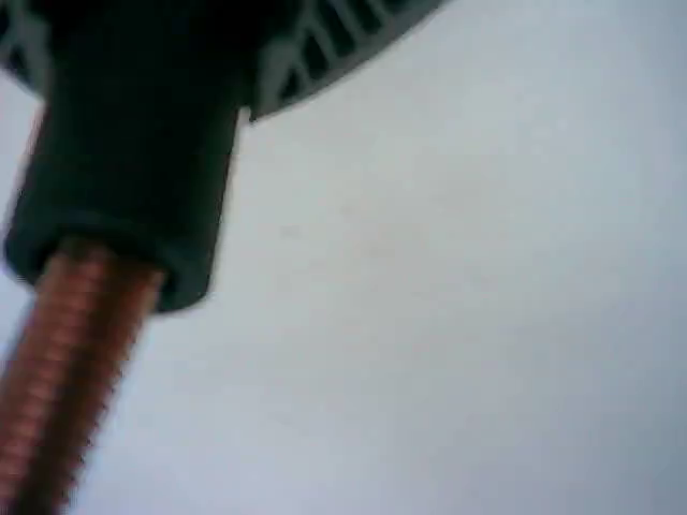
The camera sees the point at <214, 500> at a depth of 0.184 m.
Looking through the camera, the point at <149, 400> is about 0.202 m away.
